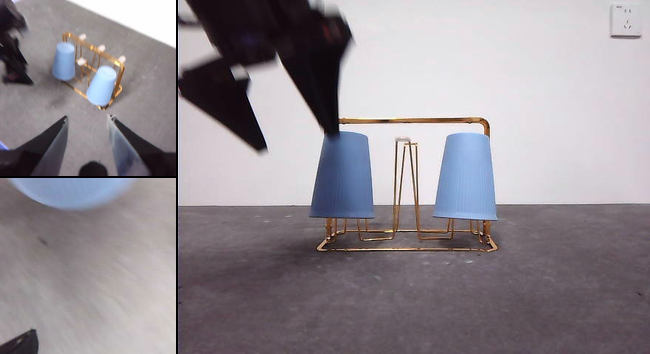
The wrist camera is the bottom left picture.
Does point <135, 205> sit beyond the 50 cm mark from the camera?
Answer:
No
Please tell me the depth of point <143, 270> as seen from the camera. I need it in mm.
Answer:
Somewhere near 257 mm.
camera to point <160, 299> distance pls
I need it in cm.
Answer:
The camera is 25.4 cm from point <160, 299>.
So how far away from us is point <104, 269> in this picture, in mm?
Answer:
About 260 mm.
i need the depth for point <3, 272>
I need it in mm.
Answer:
Maybe 266 mm.
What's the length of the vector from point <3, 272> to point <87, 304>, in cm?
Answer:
~6.6 cm
